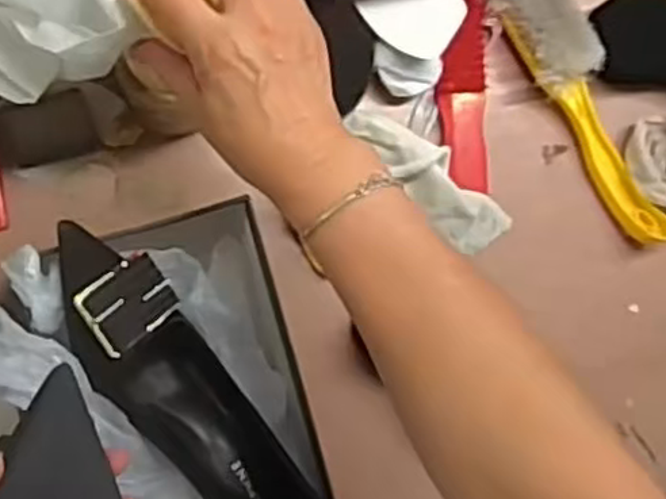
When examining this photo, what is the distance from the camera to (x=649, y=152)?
71.3cm

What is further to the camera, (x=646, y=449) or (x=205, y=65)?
(x=646, y=449)

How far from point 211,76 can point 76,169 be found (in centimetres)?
21.8

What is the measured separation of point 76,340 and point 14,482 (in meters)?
0.143

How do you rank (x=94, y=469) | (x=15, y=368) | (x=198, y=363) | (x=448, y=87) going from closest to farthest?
(x=94, y=469) < (x=15, y=368) < (x=198, y=363) < (x=448, y=87)

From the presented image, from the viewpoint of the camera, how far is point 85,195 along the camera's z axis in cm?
61.3

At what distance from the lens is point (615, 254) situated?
0.712m

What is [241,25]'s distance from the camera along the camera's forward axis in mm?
426

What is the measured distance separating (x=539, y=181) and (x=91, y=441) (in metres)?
0.420

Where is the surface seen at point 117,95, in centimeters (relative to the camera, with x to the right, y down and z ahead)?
(-14.9, -10.7, 59.8)

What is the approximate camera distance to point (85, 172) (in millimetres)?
611

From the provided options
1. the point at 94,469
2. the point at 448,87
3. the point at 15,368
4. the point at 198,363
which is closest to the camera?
the point at 94,469

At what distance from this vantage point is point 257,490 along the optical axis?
571 mm

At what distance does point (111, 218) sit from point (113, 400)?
0.157 m

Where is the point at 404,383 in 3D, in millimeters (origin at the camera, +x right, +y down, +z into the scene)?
(30, 61, 414)

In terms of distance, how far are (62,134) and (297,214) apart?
23.4 centimetres

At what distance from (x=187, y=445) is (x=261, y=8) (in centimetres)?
27.2

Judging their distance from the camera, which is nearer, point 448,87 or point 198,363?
point 198,363

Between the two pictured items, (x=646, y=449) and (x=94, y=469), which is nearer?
(x=94, y=469)

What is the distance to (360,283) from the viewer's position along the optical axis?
0.425 m

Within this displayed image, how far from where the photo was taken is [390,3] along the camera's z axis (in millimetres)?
660

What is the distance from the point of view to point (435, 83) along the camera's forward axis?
0.674 metres

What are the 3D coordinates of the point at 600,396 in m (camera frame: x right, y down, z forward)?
(0.194, 0.111, 0.715)
